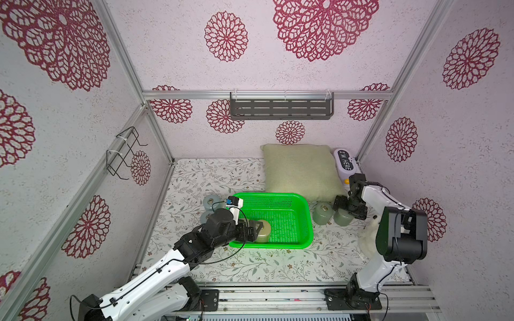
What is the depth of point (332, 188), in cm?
96.8
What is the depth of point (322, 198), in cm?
97.5
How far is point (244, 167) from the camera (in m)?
1.202
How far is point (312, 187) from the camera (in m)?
0.964
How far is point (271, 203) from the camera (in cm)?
98.4
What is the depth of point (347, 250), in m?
0.886
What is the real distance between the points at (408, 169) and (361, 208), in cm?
28.9
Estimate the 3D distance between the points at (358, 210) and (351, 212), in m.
0.031
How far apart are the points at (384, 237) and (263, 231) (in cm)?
45.4
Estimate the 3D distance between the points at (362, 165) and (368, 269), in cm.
82.8
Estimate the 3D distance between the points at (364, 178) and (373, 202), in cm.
19.6
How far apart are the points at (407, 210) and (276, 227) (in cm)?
54.5
